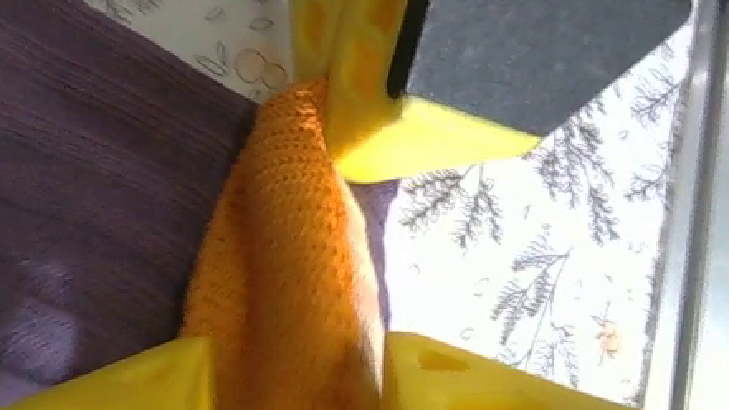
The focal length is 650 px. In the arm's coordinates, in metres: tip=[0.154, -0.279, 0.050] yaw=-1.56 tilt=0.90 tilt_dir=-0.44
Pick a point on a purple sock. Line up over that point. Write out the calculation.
Purple sock: at (14, 164)
Going straight down, the gripper lands at: (274, 367)
Error right in the picture: about -0.039 m
Error up in the picture: about 0.034 m
Picture right, in the arm's axes = (cos(yaw), sin(yaw)) = (cos(-1.56), sin(-1.56)) = (0.011, -1.000)
Picture up, in the arm's axes = (-sin(yaw), cos(yaw)) = (1.000, 0.011)
Move = error right * picture right + error up * picture up = -0.039 * (0.011, -1.000) + 0.034 * (1.000, 0.011) = (0.034, 0.039) m
Goal = tip + move = (0.154, -0.279) + (0.034, 0.039) = (0.188, -0.240) m
Length of the move = sqrt(0.034^2 + 0.039^2) = 0.052 m
Lined up to begin with (within 0.02 m)? 0.052 >= 0.02, so no
